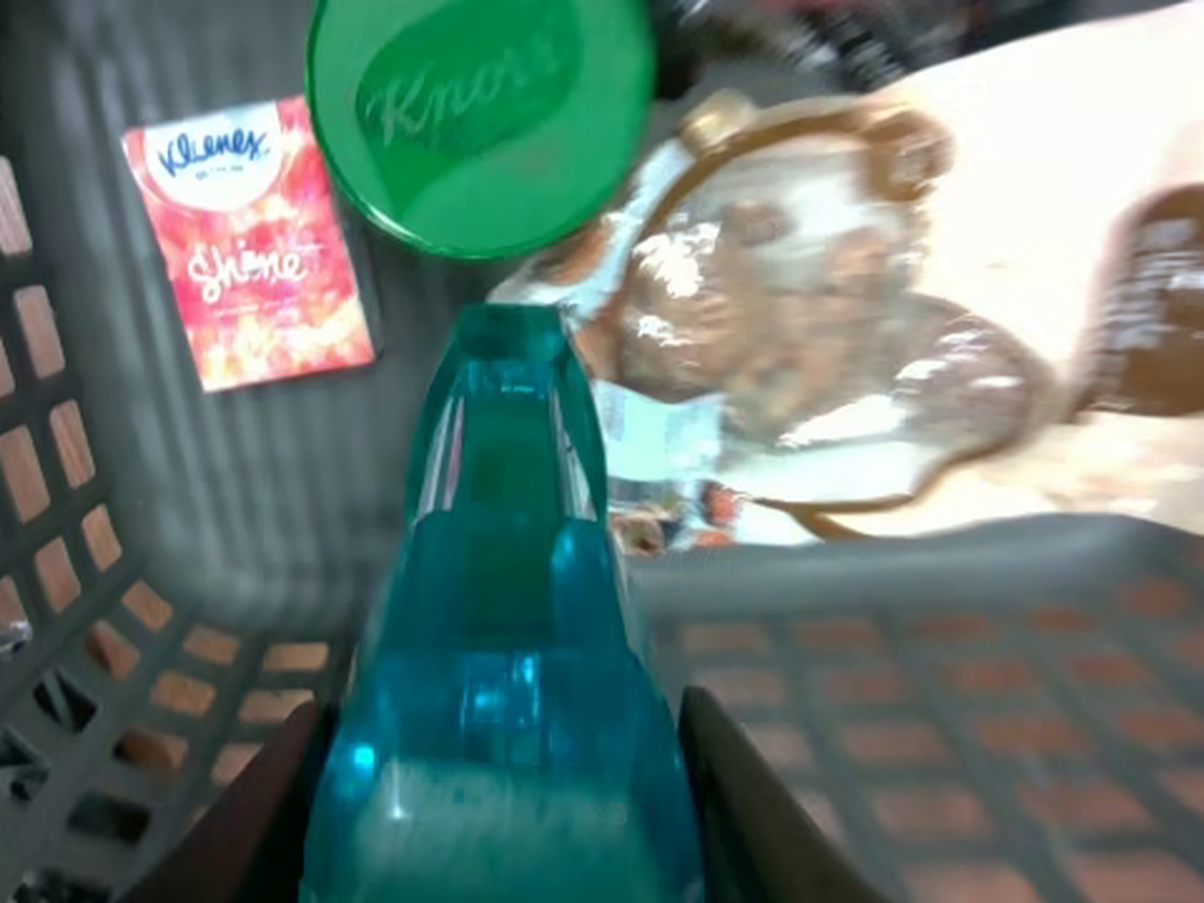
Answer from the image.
Query: If someone meant to list the green-lidded jar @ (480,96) and the packet @ (229,166) from left to right but mistakenly went right to left, which would they name first, the green-lidded jar or the packet @ (229,166)?
Result: the green-lidded jar
Query: Which way would a fan aimed from the green-lidded jar at the packet @ (229,166) push the air, right or left as seen by the camera?
Result: left
